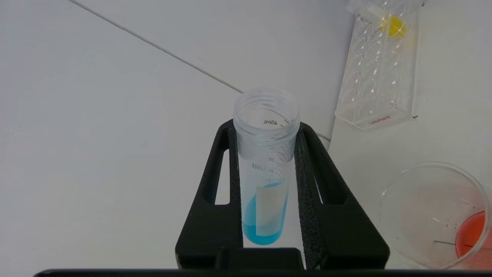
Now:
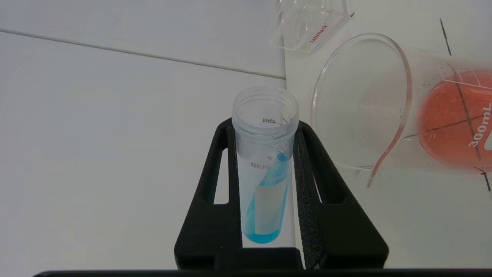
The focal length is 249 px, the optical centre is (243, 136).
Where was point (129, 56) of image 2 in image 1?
[209, 79]
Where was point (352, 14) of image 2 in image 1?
[415, 116]
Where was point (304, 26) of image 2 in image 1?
[369, 110]
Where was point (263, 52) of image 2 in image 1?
[317, 111]
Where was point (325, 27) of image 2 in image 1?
[387, 117]
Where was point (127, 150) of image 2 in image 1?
[182, 159]
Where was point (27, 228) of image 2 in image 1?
[82, 200]
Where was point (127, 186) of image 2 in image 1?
[172, 191]
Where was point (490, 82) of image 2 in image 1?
out of view
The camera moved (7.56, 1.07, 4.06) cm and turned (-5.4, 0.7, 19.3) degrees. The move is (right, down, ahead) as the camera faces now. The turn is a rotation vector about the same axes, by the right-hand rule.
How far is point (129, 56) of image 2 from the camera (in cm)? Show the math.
In image 1: (209, 79)
Lens distortion: small
With the camera's turn undone = (209, 79) rotated by (5.4, -0.7, -19.3) degrees = (184, 70)
Disparity in x = 184 − 129 = 55 px
Pixels from centre = 184 − 243 = -59 px
Depth = (focal length × move right − pixels from centre × move ahead) / disparity = (249 × 7.56 − (-59) × 4.06) / 55 = (1882.44 − (-239.54)) / 55 = 2121.98 / 55 = 38.6 cm
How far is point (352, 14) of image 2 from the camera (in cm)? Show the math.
In image 1: (415, 116)
Lens distortion: small
With the camera's turn undone = (415, 116) rotated by (5.4, -0.7, -19.3) degrees = (394, 36)
Disparity in x = 394 − 352 = 42 px
Pixels from centre = 394 − 243 = 151 px
Depth = (focal length × move right − pixels from centre × move ahead) / disparity = (249 × 7.56 − 151 × 4.06) / 42 = (1882.44 − 613.06) / 42 = 1269.38 / 42 = 30.2 cm
